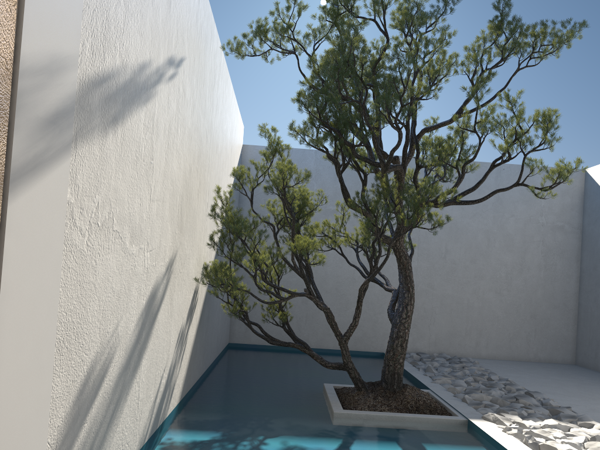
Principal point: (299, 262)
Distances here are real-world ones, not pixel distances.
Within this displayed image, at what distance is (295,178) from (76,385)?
2074mm

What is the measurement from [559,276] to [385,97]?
5305 millimetres

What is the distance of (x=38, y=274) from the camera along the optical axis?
149 centimetres

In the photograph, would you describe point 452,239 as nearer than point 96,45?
No

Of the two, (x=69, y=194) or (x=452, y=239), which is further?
(x=452, y=239)

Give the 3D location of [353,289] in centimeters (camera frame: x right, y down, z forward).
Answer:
(74, 38, 719)

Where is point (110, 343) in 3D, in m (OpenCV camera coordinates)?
(-0.79, 0.34, 2.17)

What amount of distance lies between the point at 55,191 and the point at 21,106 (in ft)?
0.98

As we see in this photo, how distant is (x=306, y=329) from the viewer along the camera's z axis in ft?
23.5

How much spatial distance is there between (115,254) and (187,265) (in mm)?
1590

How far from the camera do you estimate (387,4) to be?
341 cm

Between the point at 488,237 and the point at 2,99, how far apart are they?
271 inches

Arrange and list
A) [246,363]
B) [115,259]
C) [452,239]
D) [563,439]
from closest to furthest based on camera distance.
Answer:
[115,259] → [563,439] → [246,363] → [452,239]

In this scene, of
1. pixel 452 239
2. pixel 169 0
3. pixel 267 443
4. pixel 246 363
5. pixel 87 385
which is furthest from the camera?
pixel 452 239

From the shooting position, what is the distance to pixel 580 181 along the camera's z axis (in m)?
7.33

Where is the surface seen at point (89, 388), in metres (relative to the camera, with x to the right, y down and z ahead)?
(-0.80, 0.48, 1.96)

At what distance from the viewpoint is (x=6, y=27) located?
4.10 ft

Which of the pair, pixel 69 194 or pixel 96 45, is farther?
pixel 96 45

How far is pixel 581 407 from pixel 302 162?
450 cm

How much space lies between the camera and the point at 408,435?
350cm

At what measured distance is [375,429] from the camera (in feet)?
11.8

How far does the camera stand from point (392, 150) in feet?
11.0

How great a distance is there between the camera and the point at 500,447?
329 cm
